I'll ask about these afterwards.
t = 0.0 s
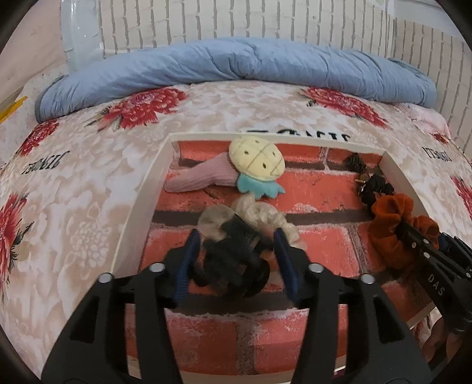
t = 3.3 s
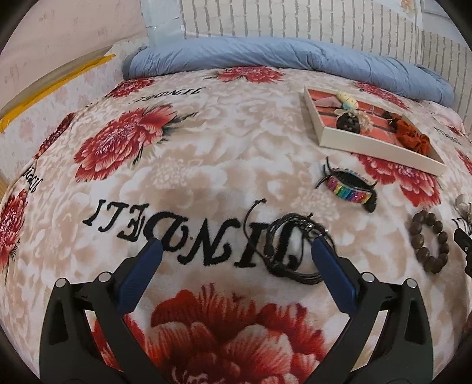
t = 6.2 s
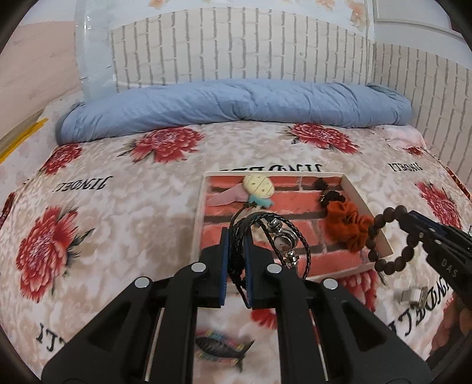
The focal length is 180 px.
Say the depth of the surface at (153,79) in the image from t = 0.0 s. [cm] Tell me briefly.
The camera is 45.6 cm from the surface at (153,79) in the image from t = 0.0 s.

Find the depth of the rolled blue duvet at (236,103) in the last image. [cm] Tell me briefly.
Roughly 65.8 cm.

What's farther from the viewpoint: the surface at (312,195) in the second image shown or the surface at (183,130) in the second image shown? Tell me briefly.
The surface at (183,130) in the second image shown is the more distant one.

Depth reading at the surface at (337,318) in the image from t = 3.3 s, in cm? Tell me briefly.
10.6 cm from the camera.

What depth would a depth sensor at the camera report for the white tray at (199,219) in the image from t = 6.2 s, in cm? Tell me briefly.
It's roughly 28.9 cm from the lens.

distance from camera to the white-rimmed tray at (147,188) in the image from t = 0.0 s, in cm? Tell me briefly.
15.9 cm from the camera.

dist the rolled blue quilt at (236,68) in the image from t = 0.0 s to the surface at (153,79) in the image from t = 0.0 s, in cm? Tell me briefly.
About 26.1 cm, straight-line.

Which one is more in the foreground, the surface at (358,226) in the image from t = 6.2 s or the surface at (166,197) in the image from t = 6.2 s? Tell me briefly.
Looks like the surface at (358,226) in the image from t = 6.2 s.

